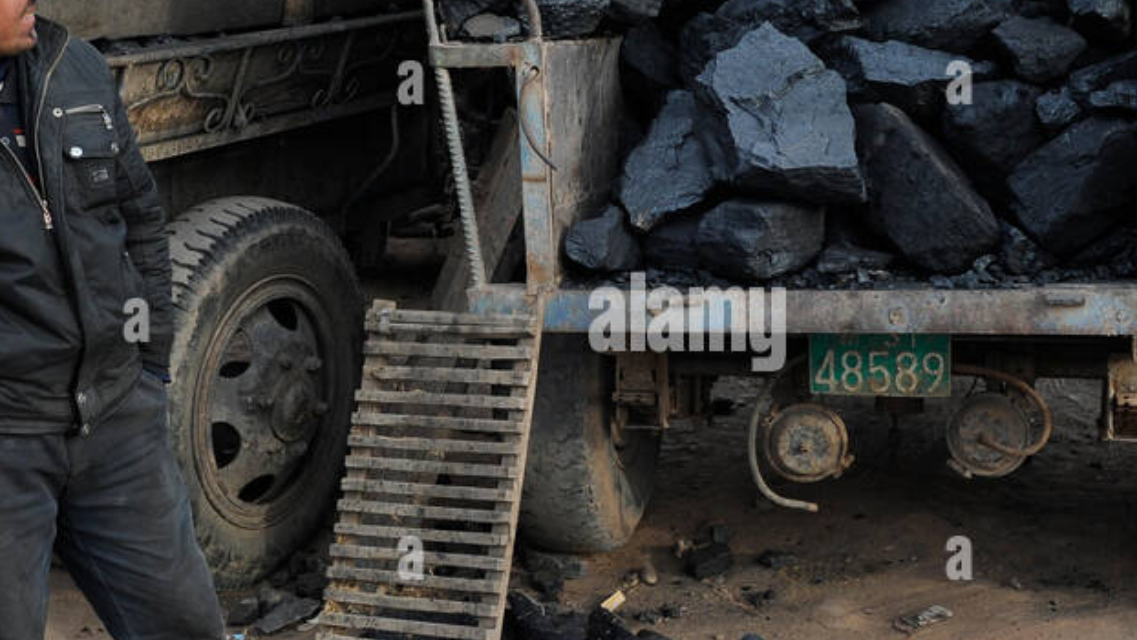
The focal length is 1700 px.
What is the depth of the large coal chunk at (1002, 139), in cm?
439.8
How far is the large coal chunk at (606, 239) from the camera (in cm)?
437.1
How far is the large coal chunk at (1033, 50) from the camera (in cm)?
444.1
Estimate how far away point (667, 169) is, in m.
4.414
